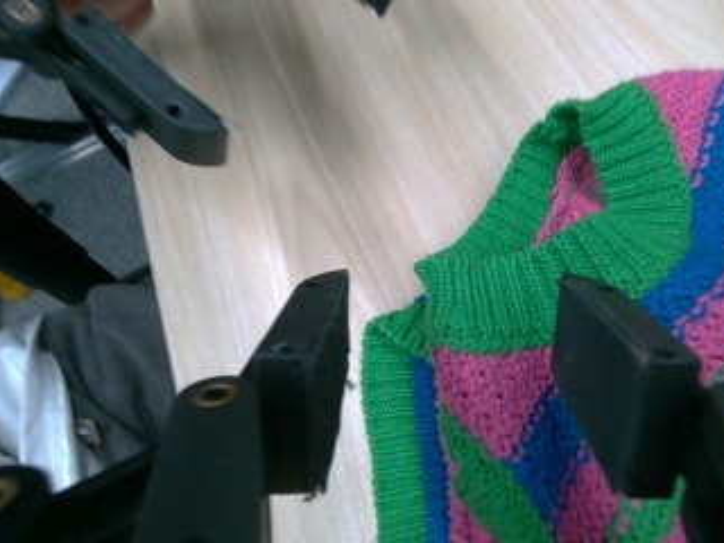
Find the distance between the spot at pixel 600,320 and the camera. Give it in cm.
8
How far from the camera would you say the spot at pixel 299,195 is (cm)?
20
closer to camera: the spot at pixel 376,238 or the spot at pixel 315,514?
spot at pixel 315,514
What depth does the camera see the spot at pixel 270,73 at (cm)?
23
